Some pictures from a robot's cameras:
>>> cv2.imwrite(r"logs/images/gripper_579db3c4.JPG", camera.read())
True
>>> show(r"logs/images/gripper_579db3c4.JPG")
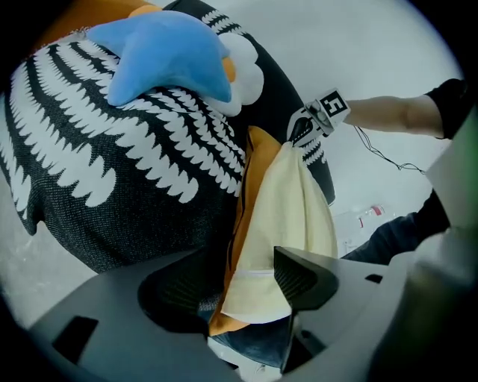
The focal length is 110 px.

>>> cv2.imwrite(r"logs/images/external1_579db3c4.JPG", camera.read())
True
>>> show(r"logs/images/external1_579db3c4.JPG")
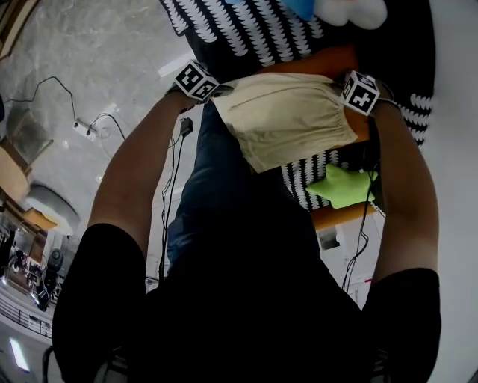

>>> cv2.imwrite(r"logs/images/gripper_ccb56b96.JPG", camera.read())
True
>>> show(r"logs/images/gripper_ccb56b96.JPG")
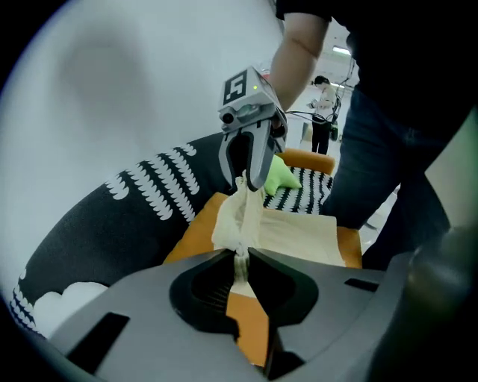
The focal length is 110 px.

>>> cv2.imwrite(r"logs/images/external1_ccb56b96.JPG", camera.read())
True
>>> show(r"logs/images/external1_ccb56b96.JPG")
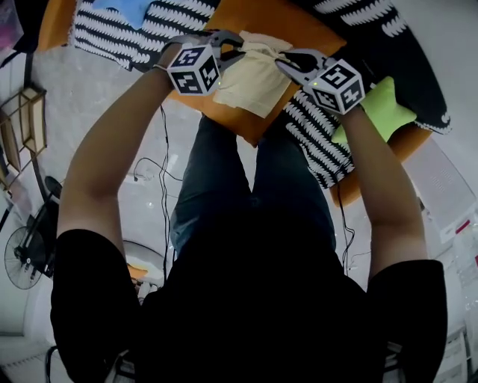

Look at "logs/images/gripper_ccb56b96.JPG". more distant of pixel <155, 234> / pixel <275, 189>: pixel <275, 189>
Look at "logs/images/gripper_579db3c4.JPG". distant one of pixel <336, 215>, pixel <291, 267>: pixel <336, 215>
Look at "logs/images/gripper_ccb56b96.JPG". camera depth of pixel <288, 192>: 555 mm
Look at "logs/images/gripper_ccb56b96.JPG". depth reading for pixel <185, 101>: 342 mm
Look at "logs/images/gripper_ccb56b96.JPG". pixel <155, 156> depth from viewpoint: 295 mm
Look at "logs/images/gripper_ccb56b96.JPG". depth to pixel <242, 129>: 171 mm
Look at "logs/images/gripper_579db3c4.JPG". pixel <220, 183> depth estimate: 207 mm
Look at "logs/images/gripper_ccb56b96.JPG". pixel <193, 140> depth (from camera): 417 mm
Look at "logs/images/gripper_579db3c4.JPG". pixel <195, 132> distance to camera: 188 mm
